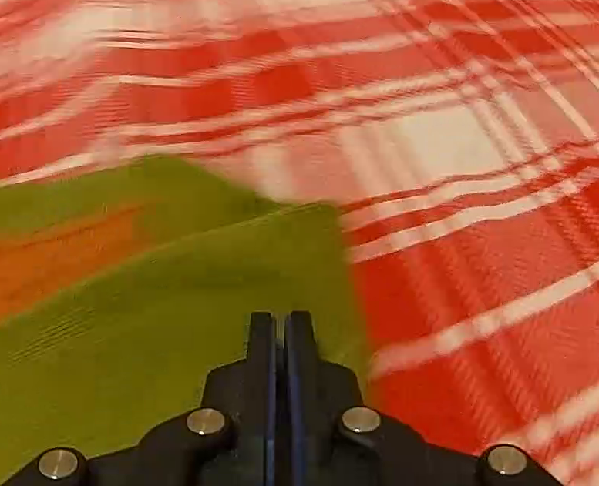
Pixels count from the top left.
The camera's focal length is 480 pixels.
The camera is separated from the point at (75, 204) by 15.9 centimeters.
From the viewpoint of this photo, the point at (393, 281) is 14.7 centimeters away.
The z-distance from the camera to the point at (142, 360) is 12.2 centimeters.
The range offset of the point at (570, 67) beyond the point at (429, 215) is 5.8 centimeters.
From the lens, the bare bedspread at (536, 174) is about 17.4 centimeters away.
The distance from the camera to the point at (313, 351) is 10.3 centimeters.
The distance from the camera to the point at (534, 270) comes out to 14.7 centimeters.
